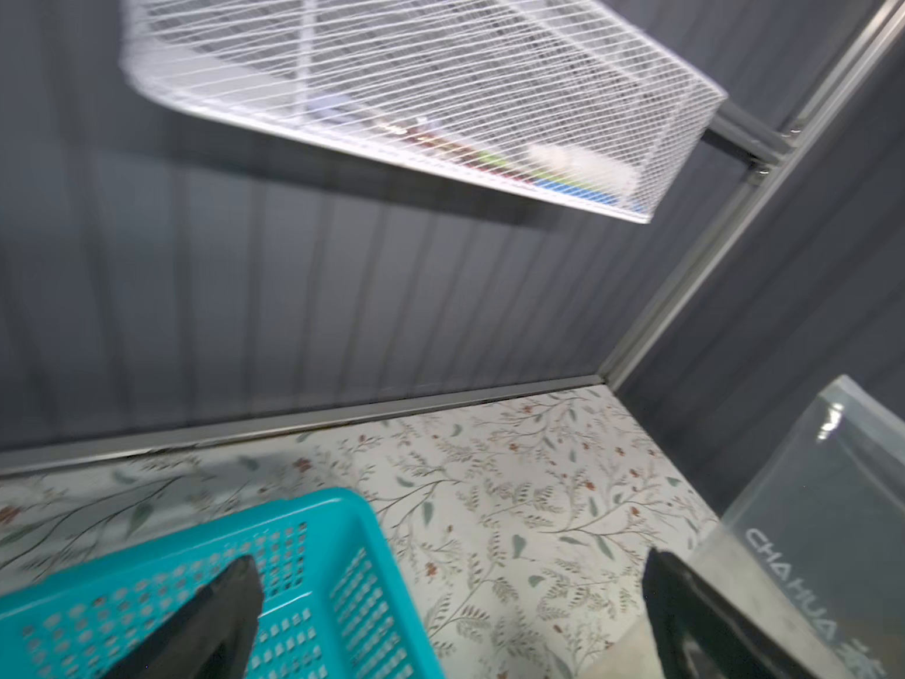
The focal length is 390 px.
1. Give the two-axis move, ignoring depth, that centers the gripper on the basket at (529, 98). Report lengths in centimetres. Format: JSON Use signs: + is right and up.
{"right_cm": 5.5, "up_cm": 11.1}
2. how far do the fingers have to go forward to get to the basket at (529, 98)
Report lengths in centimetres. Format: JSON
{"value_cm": 24.5}
